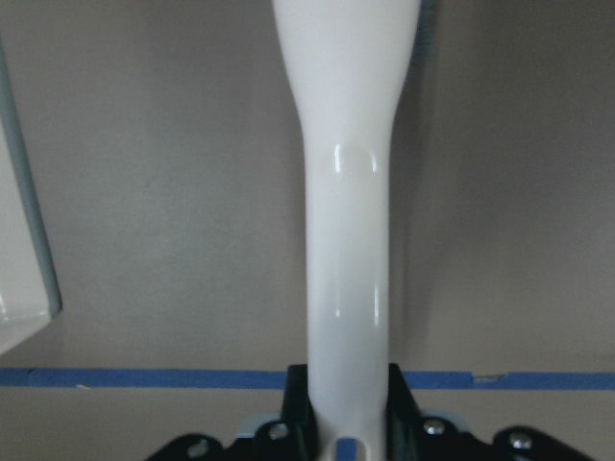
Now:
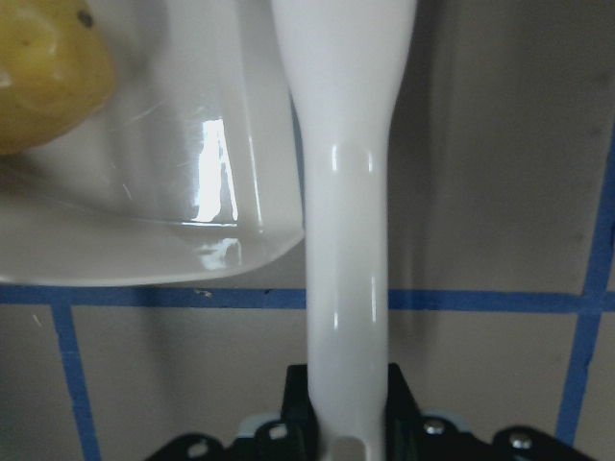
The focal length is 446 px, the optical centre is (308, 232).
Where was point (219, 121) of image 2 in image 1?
out of view
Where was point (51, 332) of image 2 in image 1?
out of view
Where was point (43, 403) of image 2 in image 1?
out of view
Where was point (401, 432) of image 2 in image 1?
on the gripper
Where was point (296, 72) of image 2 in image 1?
moved
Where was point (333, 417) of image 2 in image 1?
moved
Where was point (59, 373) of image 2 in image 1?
out of view
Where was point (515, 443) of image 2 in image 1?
on the gripper
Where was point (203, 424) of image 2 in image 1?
out of view
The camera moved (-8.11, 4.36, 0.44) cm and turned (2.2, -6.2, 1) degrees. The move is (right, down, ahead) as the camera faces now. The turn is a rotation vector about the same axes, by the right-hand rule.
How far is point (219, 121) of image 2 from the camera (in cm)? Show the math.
In image 1: out of view, so can't triangulate
Estimated depth ≈ 17.5 cm
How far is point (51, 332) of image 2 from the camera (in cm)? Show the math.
In image 1: out of view, so can't triangulate
Estimated depth ≈ 21.4 cm
